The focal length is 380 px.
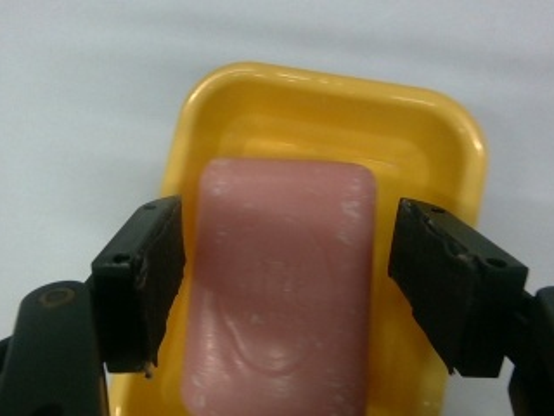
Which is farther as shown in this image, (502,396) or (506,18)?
(506,18)

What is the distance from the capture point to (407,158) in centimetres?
13.2

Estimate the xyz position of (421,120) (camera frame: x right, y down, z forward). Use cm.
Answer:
(4.3, -2.6, 11.7)

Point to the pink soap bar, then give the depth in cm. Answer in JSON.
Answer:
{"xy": [283, 267], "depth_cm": 8.7}

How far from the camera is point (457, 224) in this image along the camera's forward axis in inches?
3.28

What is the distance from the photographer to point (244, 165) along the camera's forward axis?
0.301ft

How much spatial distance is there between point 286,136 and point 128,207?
0.071 m

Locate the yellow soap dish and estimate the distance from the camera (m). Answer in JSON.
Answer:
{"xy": [272, 96], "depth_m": 0.123}

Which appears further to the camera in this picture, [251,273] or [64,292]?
[251,273]

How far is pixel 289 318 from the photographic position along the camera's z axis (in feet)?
0.282

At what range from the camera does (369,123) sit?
12.6 centimetres

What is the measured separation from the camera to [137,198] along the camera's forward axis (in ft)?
0.499

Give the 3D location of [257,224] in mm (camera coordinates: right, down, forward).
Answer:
(-5, 4, 89)

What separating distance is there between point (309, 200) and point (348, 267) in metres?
0.018

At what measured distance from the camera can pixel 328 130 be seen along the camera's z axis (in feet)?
0.438

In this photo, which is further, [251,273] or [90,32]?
[90,32]

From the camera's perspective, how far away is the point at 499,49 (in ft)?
0.491

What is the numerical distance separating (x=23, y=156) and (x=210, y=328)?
130 millimetres
